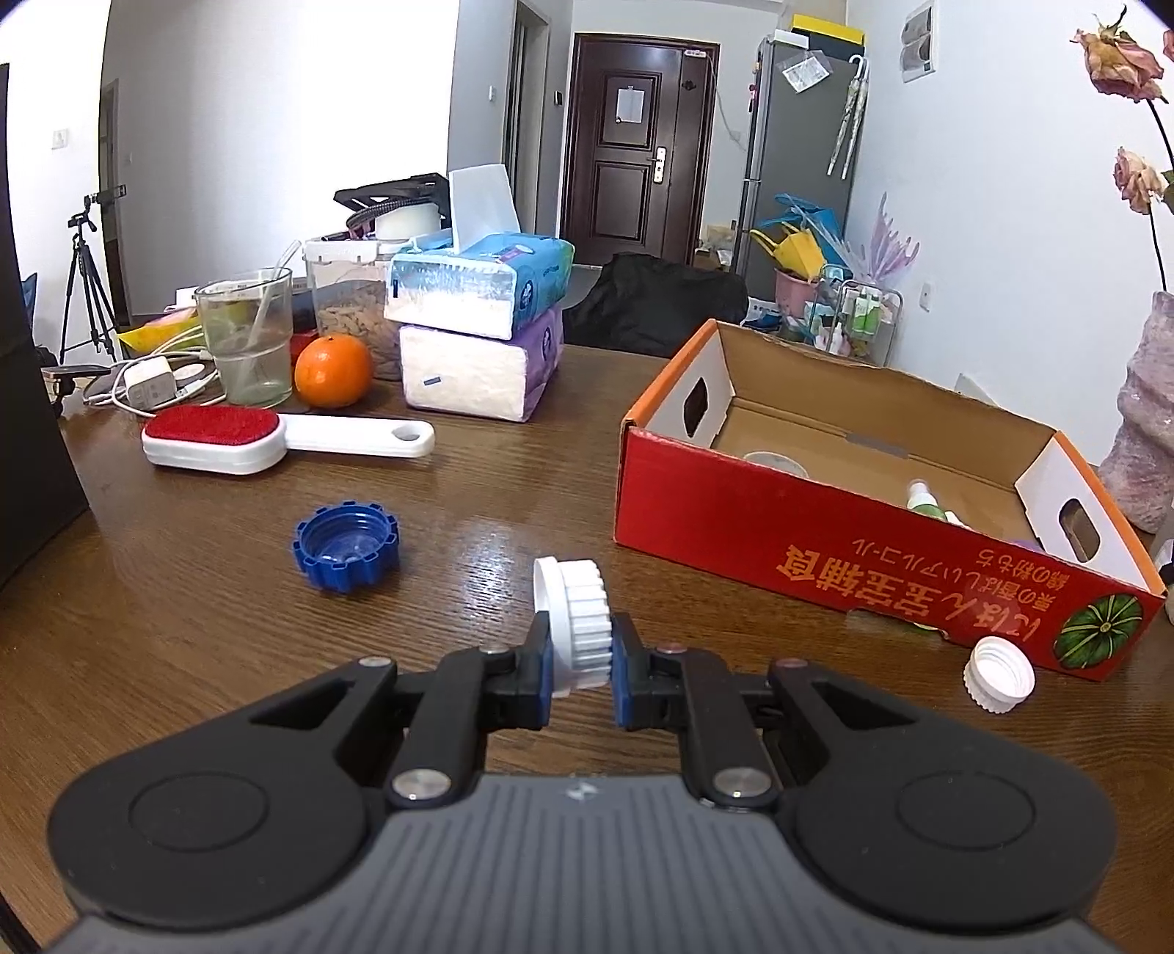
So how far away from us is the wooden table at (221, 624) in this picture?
about 21.7 centimetres
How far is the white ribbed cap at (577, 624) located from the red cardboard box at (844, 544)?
about 16.3 centimetres
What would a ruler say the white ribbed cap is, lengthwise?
about 3.4 centimetres
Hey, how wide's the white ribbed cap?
about 1.5 centimetres
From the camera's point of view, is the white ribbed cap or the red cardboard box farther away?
the red cardboard box
